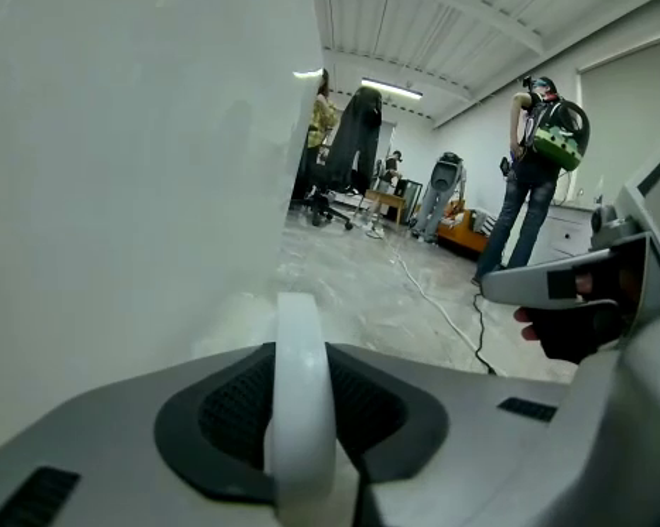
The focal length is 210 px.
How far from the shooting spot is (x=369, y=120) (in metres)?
1.371

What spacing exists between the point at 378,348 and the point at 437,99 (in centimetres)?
488.4

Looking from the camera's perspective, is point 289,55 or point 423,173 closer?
point 289,55

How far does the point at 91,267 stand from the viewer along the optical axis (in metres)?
0.067

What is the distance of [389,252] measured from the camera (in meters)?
1.342

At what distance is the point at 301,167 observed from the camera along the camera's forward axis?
4.770 feet

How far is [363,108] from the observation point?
126.3 centimetres

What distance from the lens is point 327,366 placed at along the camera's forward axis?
97 mm

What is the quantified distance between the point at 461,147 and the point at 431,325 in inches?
165.21

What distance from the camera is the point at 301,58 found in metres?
0.251

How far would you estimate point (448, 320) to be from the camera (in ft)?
2.103

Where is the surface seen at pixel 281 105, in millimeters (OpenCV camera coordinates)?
(-61, -225, 250)

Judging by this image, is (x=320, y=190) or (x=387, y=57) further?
(x=387, y=57)

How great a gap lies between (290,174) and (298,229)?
80.5 cm

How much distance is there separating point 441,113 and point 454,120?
0.458 metres

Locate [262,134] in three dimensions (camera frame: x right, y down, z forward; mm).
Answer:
(-80, -160, 226)

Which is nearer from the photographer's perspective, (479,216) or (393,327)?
(393,327)

